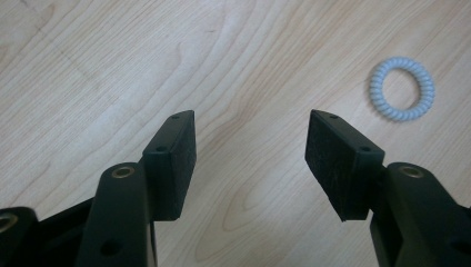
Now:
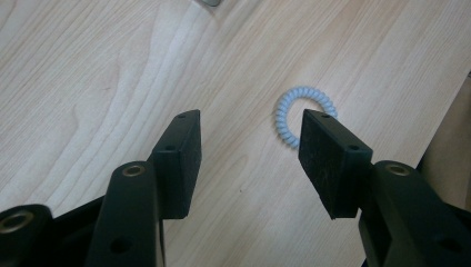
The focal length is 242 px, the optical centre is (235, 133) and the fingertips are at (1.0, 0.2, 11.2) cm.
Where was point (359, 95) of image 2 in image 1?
[457, 75]
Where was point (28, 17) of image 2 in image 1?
out of view
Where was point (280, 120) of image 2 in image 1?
[376, 85]
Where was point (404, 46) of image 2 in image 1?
out of view
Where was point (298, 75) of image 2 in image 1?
[397, 46]
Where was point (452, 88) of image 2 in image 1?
out of view
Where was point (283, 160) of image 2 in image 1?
[371, 128]
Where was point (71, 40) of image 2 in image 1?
out of view
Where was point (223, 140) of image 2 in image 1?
[316, 98]
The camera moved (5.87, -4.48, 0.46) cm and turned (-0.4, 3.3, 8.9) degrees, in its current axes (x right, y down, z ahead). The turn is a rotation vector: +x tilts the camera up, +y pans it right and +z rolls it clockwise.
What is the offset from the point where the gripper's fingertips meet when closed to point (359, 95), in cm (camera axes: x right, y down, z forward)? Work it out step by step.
Same point in image 1: (457, 75)
Lens distortion: small
With the camera's turn undone = (457, 75) rotated by (0.4, -3.3, -8.9) degrees = (422, 45)
Shift in x = 422 - 359 = 63 px
Pixels from centre = 422 - 235 = 187 px
Depth = (focal length · move right - pixels from centre · move ahead) / shift = (242 · 5.87 - 187 · 0.46) / 63 = (1420.54 - 86.02) / 63 = 1334.52 / 63 = 21.2 cm
Right of the camera = (x - centre x) · depth / focal length = (359 - 235) · 21.2 / 242 = 10.9 cm
Down from the camera = (y - centre y) · depth / focal length = (95 - 133) · 21.2 / 242 = -3.3 cm
From the fingertips = (right, down, depth) - fingertips = (10.9, -3.3, 21.2) - (1.0, 0.2, 11.2) = (9.9, -3.5, 10.0) cm
Between the fingers? no
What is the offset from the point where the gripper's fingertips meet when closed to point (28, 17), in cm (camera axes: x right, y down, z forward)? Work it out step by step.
Same point in image 1: out of view, so can't triangulate
Depth ≈ 19.3 cm
Right of the camera ≈ -16.7 cm
Down from the camera ≈ -9.4 cm
From the fingertips = (right, down, depth) - fingertips = (-16.7, -9.4, 19.3) - (1.0, 0.2, 11.2) = (-17.7, -9.6, 8.1) cm
Between the fingers? no
